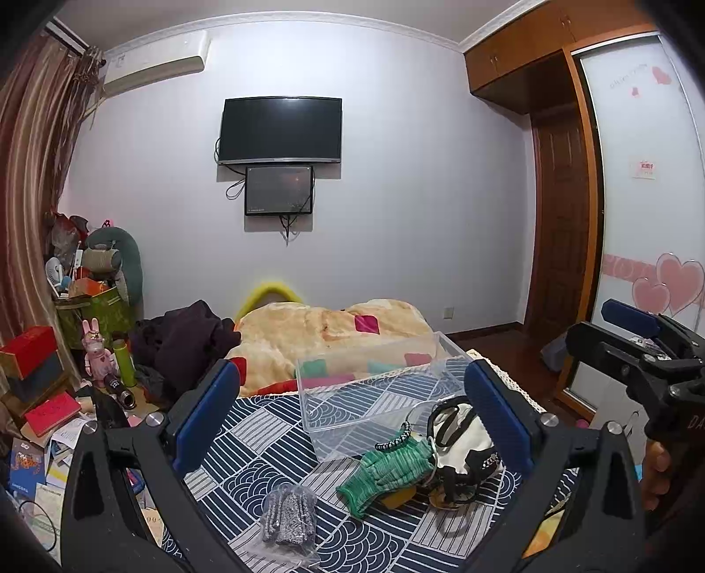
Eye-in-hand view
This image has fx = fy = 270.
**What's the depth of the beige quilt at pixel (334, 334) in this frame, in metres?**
0.828 m

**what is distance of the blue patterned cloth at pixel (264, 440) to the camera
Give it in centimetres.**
31.6 cm

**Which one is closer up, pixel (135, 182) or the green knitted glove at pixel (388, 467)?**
the green knitted glove at pixel (388, 467)

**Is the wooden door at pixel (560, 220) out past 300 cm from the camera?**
no

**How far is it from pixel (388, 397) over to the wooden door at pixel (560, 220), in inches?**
84.8 in

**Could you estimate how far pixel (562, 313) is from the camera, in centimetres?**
168.6 cm

